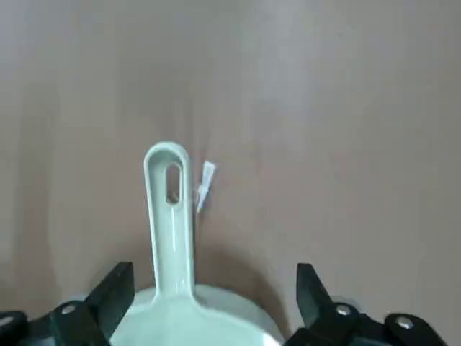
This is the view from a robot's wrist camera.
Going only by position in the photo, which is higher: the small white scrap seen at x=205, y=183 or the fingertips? The small white scrap seen at x=205, y=183.
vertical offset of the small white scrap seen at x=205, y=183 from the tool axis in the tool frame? Up by 28 mm.
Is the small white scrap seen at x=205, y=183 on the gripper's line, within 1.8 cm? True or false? False.
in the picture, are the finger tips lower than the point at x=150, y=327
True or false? False.
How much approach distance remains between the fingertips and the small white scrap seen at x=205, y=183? 131 mm.
